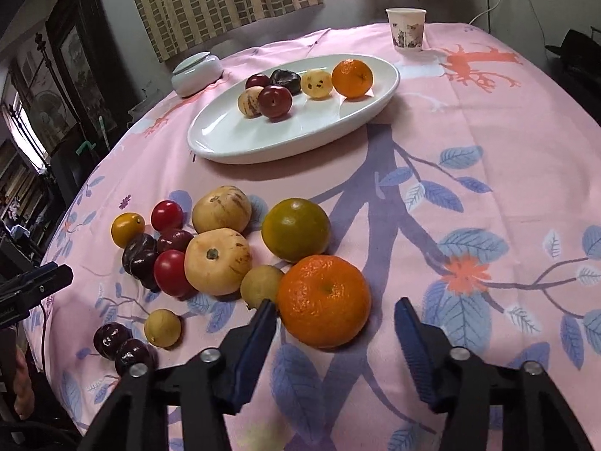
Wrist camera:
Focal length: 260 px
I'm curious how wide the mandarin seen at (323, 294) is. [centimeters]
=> Close to 4.4 centimeters.
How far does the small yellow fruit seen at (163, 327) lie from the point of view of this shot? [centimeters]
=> Somewhere near 13.2 centimeters.
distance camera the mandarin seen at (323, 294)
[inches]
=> It's about 4.4 inches away.
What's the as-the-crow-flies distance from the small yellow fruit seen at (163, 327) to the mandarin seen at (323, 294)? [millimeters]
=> I'd say 111 millimeters.
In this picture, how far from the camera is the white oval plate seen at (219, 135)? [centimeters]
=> Approximately 28.0 centimeters.
